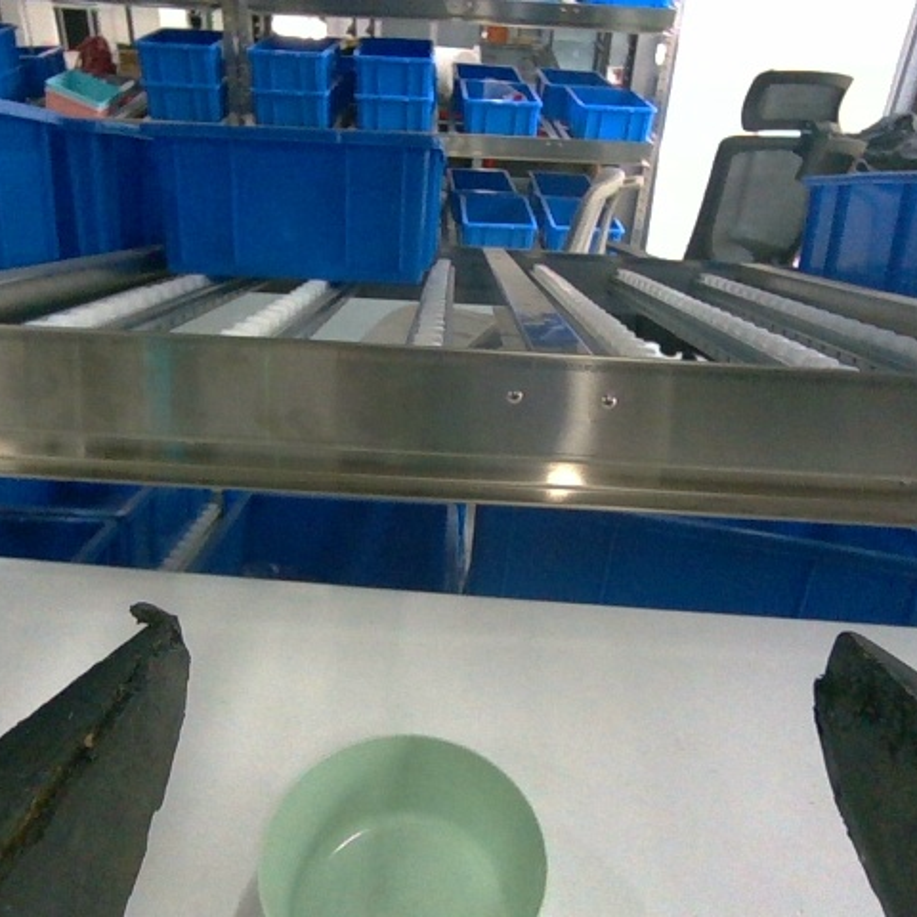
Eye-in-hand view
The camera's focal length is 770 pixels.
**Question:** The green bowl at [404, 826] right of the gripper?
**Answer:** no

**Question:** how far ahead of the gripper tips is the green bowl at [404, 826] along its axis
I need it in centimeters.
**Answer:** 16.4 centimeters

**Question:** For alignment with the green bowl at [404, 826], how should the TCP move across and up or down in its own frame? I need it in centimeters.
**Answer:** left: 2.9 centimeters, down: 27.3 centimeters

